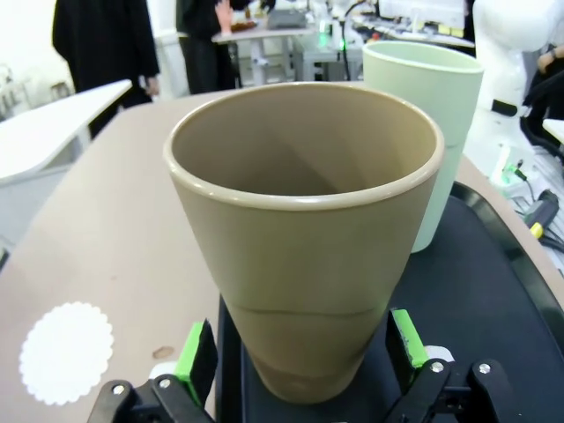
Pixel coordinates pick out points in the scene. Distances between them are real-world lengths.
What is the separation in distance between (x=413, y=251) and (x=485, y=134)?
0.446 metres

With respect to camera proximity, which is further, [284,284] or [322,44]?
[322,44]

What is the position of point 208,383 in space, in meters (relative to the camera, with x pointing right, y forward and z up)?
(-0.028, 0.111, -0.065)

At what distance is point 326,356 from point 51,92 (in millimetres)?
6276

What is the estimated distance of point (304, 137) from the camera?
0.383 ft

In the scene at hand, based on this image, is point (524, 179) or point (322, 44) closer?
point (524, 179)

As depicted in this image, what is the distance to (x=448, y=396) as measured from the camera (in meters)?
0.084

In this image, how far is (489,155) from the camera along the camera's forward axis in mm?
544

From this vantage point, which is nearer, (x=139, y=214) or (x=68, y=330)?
(x=68, y=330)

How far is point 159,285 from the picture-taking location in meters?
0.251

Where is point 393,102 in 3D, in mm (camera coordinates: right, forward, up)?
(36, 95, 36)

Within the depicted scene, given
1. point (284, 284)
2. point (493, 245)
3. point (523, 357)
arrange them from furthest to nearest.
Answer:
point (493, 245) → point (523, 357) → point (284, 284)

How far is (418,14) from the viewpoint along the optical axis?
1.622 m

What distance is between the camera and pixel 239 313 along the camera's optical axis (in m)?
0.097

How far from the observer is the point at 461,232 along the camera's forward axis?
0.273 meters

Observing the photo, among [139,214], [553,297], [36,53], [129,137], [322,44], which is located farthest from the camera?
[36,53]

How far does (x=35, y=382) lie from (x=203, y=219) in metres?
0.239

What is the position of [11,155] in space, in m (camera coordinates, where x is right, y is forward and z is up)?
(-0.684, 0.599, 0.153)

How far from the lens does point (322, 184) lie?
12.5cm

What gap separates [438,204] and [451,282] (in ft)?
0.211

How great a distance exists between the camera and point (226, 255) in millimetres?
75

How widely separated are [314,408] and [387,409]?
0.146 feet

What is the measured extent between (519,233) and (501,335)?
0.420 feet
